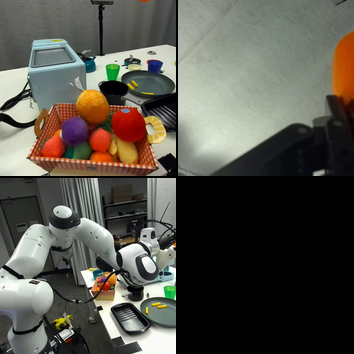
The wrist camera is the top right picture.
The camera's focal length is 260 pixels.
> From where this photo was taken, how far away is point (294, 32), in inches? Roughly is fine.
42in
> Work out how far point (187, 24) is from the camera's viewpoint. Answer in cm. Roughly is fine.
119cm
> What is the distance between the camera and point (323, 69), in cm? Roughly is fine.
111cm
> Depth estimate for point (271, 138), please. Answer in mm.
113mm
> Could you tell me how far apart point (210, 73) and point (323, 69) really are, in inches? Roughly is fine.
21in
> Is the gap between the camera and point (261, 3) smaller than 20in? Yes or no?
no
